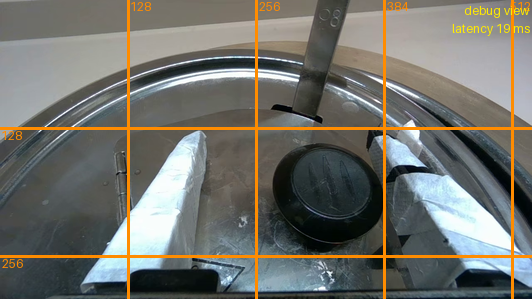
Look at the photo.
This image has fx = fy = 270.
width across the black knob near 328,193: 3.9 centimeters
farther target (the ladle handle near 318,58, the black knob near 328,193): the ladle handle
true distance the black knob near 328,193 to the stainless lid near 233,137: 5.2 centimeters
